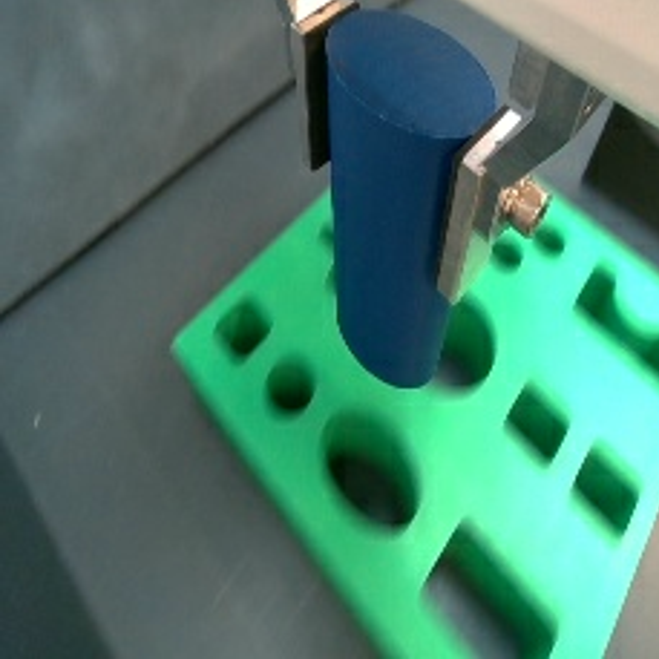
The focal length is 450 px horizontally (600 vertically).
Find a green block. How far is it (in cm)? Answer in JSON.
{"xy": [510, 502], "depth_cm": 21.7}
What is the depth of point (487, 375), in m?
0.262
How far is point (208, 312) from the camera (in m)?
0.259
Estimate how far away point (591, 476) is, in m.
0.241
